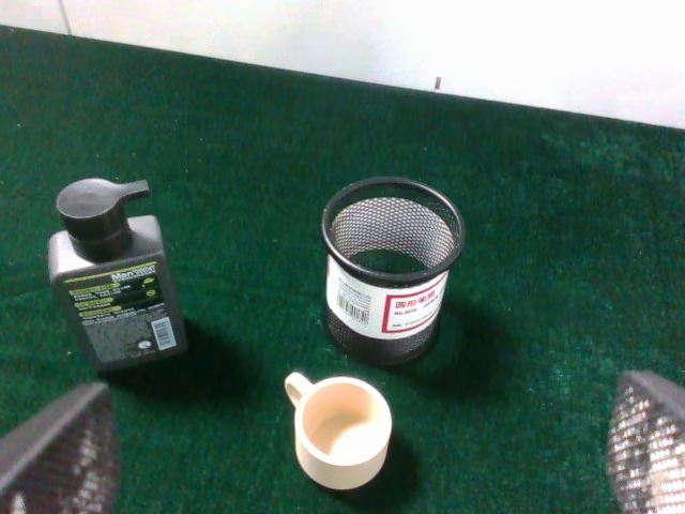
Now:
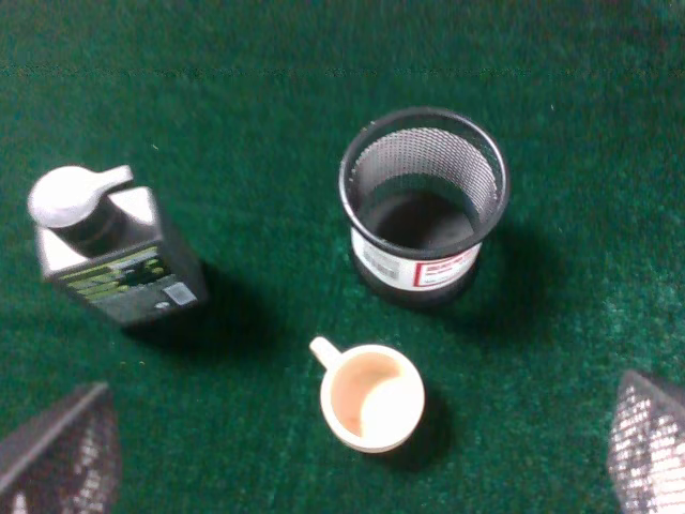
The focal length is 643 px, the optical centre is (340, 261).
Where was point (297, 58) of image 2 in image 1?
[281, 171]
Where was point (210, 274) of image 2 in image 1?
[191, 329]
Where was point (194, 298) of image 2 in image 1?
[174, 343]
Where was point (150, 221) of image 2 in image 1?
[153, 239]
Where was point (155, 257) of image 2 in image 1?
[152, 275]
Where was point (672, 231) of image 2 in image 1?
[606, 315]
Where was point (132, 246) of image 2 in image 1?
[135, 258]
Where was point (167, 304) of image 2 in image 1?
[149, 345]
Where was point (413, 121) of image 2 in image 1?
[384, 190]
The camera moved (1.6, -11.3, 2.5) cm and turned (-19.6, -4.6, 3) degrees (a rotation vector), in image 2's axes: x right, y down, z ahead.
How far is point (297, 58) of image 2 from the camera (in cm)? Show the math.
Match in image 1: (281, 171)
Lens distortion: small
With the camera's turn undone = (281, 171) rotated by (19.6, 4.6, -3) degrees = (318, -71)
Shift in y = -71 − 58 = -129 px
Pixels from centre = -71 − 261 = -332 px
Depth = (focal length × move down − pixels from centre × move ahead) ÷ shift = (643 × (-11.3) − (-332) × 2.5) ÷ (-129) = (-7265.9 − (-830)) ÷ (-129) = -6435.9 ÷ (-129) = 49.9 cm
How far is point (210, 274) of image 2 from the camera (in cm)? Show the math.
Match in image 1: (191, 329)
Lens distortion: small
With the camera's turn undone = (191, 329) rotated by (19.6, 4.6, -3) degrees = (240, 113)
Shift in y = 113 − 274 = -161 px
Pixels from centre = 113 − 261 = -148 px
Depth = (focal length × move down − pixels from centre × move ahead) ÷ shift = (643 × (-11.3) − (-148) × 2.5) ÷ (-161) = (-7265.9 − (-370)) ÷ (-161) = -6895.9 ÷ (-161) = 42.8 cm
